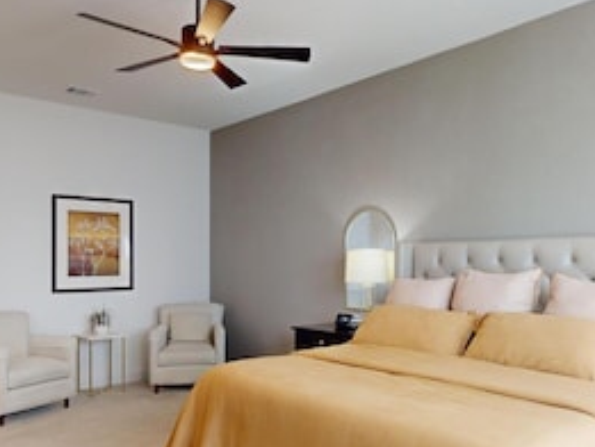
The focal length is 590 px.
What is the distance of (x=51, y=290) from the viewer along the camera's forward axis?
5889 mm

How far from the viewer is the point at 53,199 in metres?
5.94

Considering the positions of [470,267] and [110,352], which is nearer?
[470,267]

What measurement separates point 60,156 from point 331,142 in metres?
2.72

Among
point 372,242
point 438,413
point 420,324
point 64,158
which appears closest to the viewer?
point 438,413

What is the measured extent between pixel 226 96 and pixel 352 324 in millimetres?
2474

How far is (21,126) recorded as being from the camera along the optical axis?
5763 mm

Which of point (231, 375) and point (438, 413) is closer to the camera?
point (438, 413)

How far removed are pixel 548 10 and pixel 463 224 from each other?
152 centimetres

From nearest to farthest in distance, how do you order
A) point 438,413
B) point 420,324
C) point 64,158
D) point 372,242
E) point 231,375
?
point 438,413 → point 231,375 → point 420,324 → point 372,242 → point 64,158

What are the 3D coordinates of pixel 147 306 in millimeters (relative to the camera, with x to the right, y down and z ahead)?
(-1650, 943, 6525)

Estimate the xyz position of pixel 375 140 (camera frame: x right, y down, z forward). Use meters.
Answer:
(0.68, -0.70, 5.05)

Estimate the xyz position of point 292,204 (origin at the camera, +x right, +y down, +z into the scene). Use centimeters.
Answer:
(-3, -18, 588)

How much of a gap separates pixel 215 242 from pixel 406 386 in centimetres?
464

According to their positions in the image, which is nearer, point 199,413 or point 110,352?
point 199,413

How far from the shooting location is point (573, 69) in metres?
3.71

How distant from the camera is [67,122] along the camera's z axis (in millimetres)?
6033

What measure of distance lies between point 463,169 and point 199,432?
105 inches

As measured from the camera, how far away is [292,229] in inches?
231

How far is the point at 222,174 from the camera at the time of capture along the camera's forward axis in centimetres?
690

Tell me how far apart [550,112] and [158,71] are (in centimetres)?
305

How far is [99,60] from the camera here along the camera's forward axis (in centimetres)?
472

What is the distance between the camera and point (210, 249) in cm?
704
